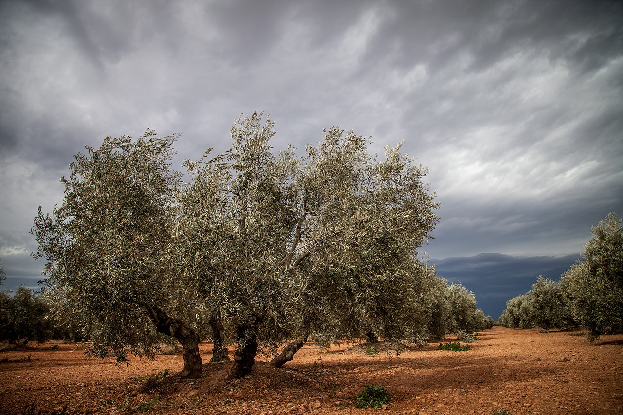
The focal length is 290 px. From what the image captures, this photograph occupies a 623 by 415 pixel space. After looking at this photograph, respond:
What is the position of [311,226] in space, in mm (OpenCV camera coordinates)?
(11, 906, 13688)

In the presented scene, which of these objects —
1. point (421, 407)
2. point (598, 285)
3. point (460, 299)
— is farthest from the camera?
point (460, 299)

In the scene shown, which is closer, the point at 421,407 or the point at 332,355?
the point at 421,407

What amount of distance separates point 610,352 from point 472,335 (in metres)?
27.3

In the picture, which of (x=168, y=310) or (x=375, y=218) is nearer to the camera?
(x=375, y=218)

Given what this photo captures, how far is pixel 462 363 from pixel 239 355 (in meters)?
15.7

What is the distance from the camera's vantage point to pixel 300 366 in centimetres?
2161

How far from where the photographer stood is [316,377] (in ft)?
53.1

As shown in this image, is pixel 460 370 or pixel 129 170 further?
pixel 460 370

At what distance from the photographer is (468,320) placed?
4631 cm

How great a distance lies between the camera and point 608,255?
22.5 m

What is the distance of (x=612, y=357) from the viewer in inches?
685

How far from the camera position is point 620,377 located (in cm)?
1240

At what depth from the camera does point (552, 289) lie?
46.6 metres

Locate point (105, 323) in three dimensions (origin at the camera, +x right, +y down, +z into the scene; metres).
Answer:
(-7.94, 4.48, 11.33)

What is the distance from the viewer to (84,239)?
1146 cm

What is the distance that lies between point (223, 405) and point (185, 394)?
2344 millimetres

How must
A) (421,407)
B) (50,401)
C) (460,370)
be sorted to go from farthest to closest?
1. (460,370)
2. (50,401)
3. (421,407)

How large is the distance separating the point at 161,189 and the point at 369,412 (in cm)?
1297

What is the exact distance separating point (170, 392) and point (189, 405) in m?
2.21

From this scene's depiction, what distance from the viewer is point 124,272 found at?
1048cm

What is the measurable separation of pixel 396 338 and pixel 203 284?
9431 millimetres

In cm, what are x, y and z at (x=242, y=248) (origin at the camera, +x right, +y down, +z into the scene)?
(-253, 150, 1078)
